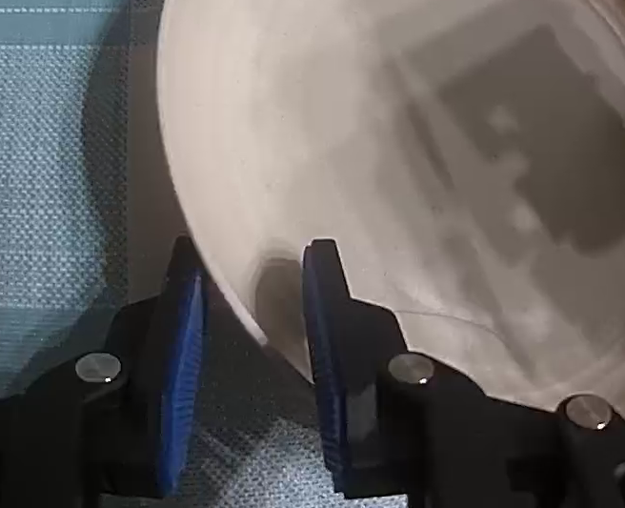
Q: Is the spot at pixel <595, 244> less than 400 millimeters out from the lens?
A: Yes
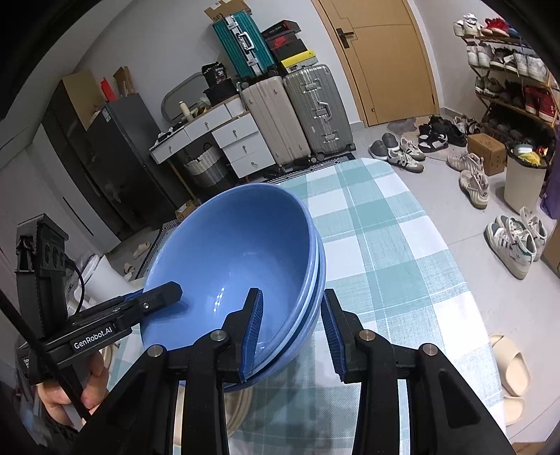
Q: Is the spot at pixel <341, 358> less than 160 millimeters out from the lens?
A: Yes
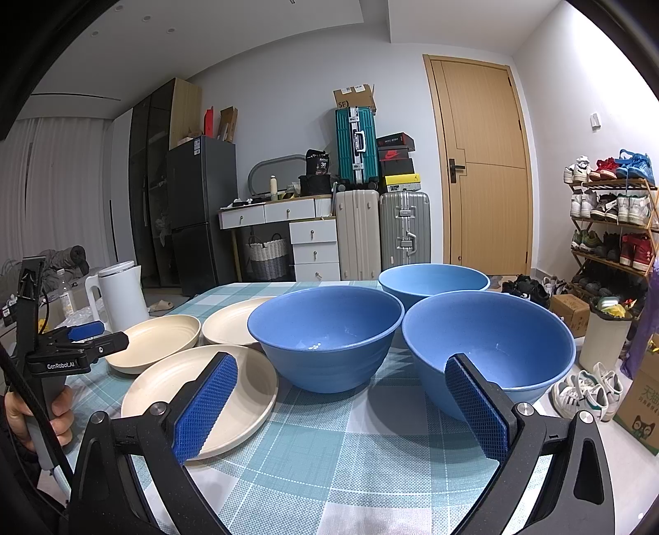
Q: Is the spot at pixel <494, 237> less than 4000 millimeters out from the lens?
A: Yes
